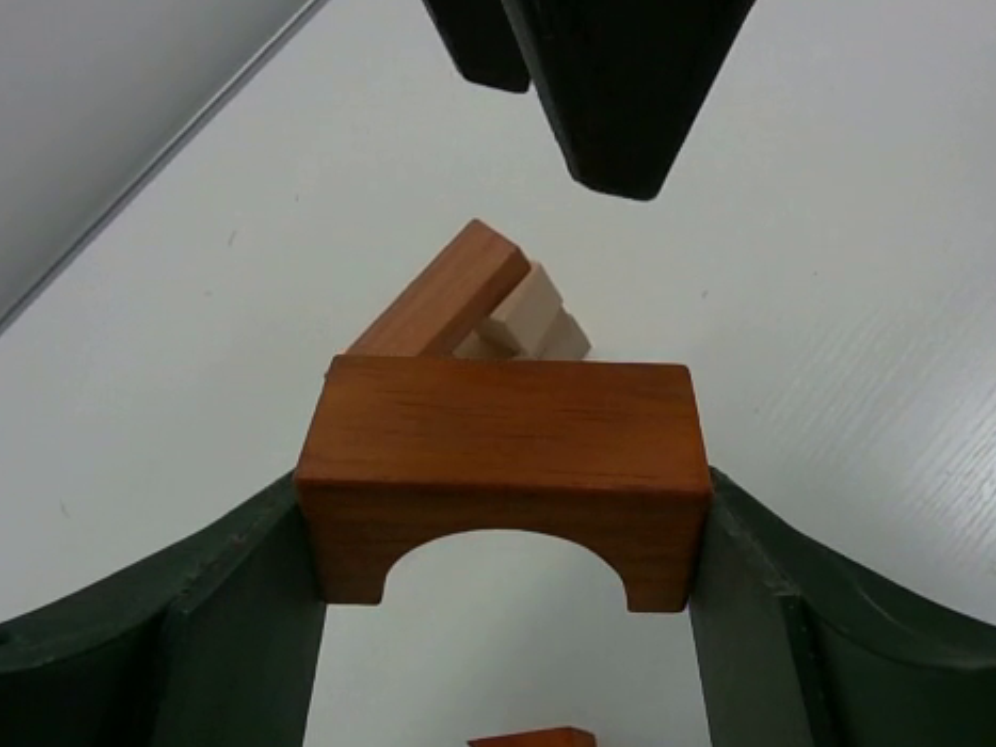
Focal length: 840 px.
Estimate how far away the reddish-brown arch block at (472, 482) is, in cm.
12.0
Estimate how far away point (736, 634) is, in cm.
10.5
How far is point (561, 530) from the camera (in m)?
0.124
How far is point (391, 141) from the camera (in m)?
0.524
